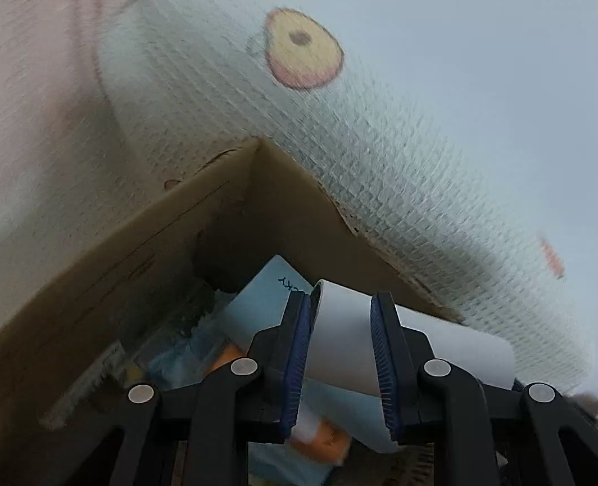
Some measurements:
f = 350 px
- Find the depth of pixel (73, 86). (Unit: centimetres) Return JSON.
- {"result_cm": 21.6}
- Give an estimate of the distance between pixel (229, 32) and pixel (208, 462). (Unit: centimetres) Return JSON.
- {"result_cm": 21.9}
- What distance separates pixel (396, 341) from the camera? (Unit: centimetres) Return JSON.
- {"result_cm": 9.0}
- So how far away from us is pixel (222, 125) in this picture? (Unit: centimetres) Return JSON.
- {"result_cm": 20.7}
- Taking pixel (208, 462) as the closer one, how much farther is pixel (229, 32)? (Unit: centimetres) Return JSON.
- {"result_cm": 13.4}
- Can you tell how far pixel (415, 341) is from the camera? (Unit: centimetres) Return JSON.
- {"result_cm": 9.1}
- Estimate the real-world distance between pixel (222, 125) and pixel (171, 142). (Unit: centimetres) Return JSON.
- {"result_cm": 4.6}
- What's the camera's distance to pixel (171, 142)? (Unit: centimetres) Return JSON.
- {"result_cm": 22.6}
